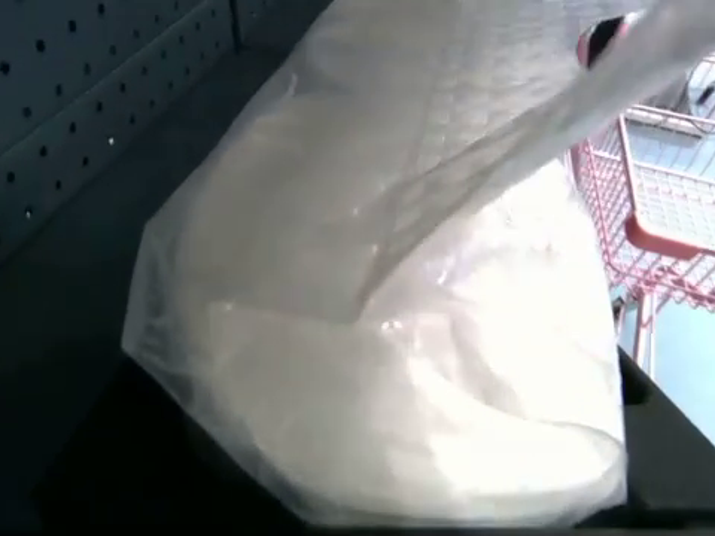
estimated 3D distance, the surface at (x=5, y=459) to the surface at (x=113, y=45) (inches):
10.0
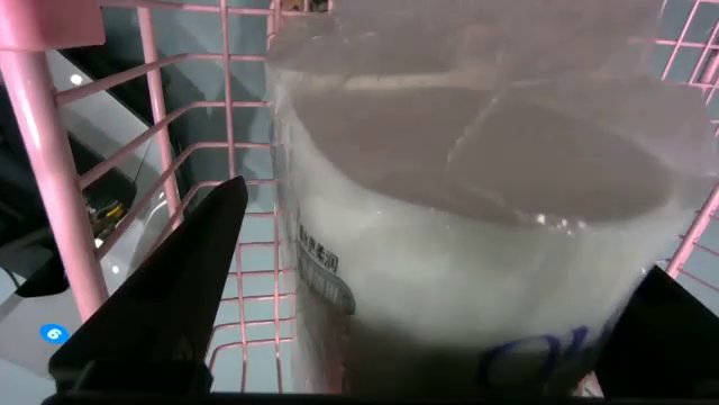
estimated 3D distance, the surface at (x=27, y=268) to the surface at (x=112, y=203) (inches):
11.3
